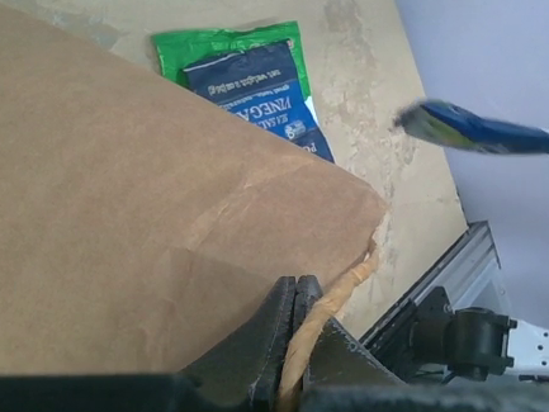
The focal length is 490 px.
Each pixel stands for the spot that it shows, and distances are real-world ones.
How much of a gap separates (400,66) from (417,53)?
3.57 inches

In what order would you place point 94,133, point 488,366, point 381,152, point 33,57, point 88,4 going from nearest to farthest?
point 94,133, point 33,57, point 88,4, point 488,366, point 381,152

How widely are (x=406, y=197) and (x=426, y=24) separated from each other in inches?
11.87

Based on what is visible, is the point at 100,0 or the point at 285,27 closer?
the point at 100,0

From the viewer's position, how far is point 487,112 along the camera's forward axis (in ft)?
2.586

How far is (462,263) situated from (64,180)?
0.743 meters

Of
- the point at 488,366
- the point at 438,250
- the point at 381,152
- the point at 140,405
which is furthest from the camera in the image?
the point at 438,250

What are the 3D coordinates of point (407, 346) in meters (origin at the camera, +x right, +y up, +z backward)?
(0.189, -0.200, -0.686)

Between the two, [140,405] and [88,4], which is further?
[88,4]

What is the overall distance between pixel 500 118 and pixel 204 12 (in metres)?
0.508

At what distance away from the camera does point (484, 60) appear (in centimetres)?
75.7

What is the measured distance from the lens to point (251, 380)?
0.074 meters

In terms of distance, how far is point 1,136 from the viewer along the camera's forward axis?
0.707 ft

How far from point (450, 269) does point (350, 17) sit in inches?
16.87

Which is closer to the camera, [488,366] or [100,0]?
[100,0]

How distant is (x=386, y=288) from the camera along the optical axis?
0.690m

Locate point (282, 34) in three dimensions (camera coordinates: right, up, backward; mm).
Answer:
(10, 203, -584)

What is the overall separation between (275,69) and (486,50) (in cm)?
39.0

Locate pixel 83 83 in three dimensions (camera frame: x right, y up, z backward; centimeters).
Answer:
(-8.7, 5.6, -23.4)

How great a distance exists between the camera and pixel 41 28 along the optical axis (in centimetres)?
26.8

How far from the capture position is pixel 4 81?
23.2cm

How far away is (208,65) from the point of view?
520 mm

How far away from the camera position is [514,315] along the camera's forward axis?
0.911m
